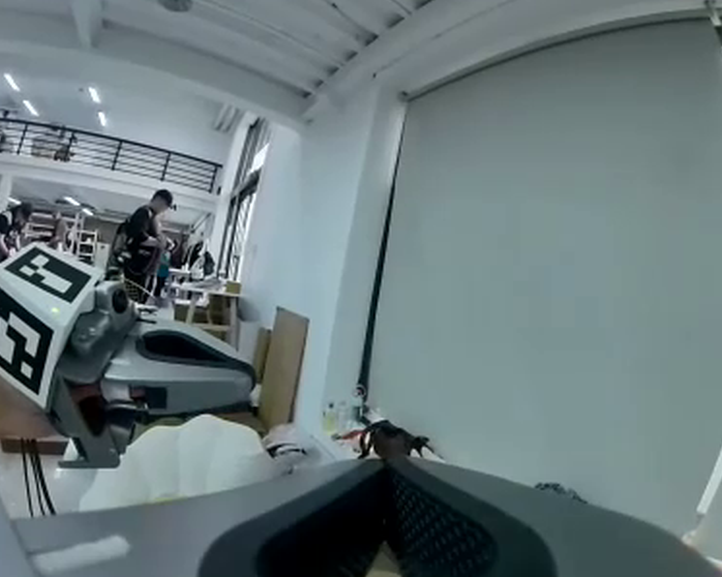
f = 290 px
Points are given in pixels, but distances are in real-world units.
Between the spot at x=539, y=347 and the spot at x=409, y=419, the distance is 0.80 m.
Of the spot at x=368, y=306 and the spot at x=539, y=347, the more distant from the viewpoint is the spot at x=368, y=306.
The camera sees the spot at x=506, y=382 at a depth of 1.06 m.
The camera's distance to the spot at x=349, y=109 is greater than its distance to the spot at x=364, y=62 by 0.28 m.
